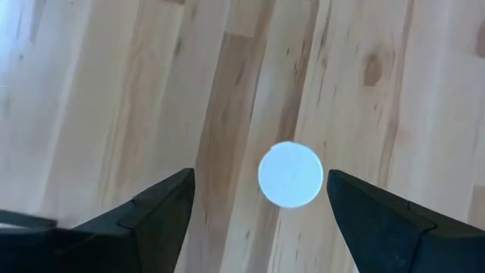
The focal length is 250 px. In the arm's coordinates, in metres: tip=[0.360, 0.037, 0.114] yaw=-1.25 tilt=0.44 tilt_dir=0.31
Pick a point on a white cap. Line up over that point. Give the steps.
White cap: pixel (290, 175)
Going straight down, the gripper lands at: (259, 174)
Error right in the image ≈ 0.022 m
Error up in the image ≈ -0.001 m
Image right, in the arm's axes = (cos(yaw), sin(yaw)) = (cos(-1.25), sin(-1.25)) = (0.315, -0.949)
Image up, in the arm's axes = (-sin(yaw), cos(yaw)) = (0.949, 0.315)
Move = error right · image right + error up · image up = 0.022 · (0.315, -0.949) + (-0.001) · (0.949, 0.315) = (0.006, -0.021) m
New position = tip + move = (0.360, 0.037) + (0.006, -0.021) = (0.366, 0.016) m
Length of the move = √(0.006² + (-0.021)²) = 0.022 m
Lined up to begin with (within 0.02 m)? 0.022 ≥ 0.02, so no
